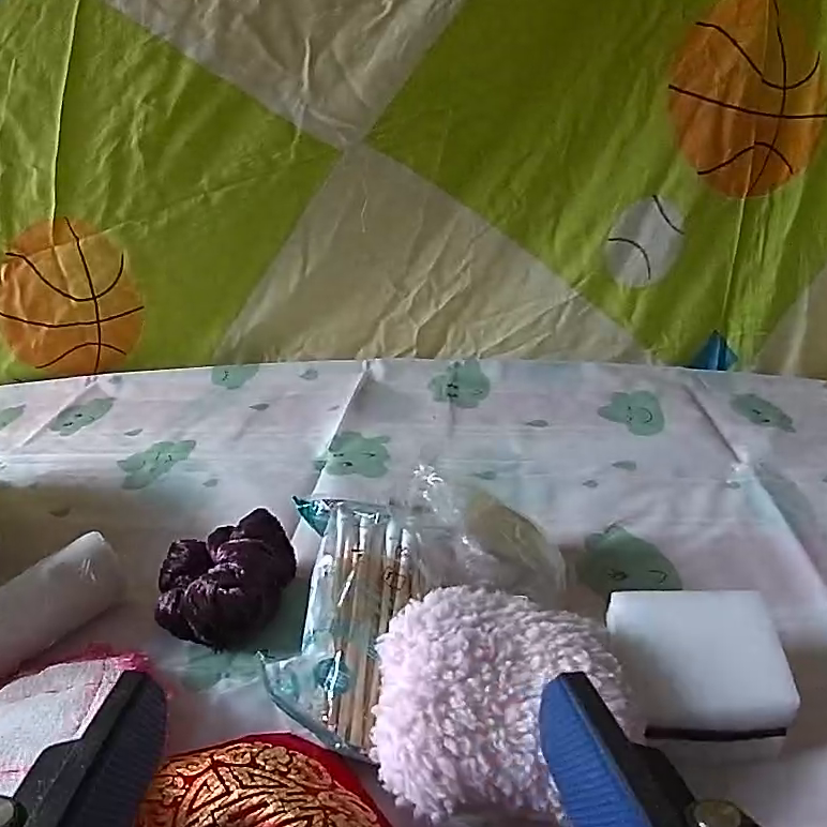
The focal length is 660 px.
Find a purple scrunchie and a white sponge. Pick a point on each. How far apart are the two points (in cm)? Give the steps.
Purple scrunchie: pixel (226, 575), depth: about 23.6 cm
White sponge: pixel (708, 661), depth: about 17.3 cm
Offset in the image plane: about 15.4 cm
Depth offset = 23.6 - 17.3 = 6.3 cm
Distance = sqrt(offset in the image plane^2 + depth offset^2) = sqrt(15.4^2 + 6.3^2) = 16.6 cm
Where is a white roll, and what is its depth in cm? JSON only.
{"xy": [44, 607], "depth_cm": 23.5}
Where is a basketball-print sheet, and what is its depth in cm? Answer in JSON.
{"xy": [301, 93], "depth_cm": 38.1}
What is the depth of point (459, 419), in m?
0.402
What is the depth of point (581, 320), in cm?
45.6
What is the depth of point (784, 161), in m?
0.350
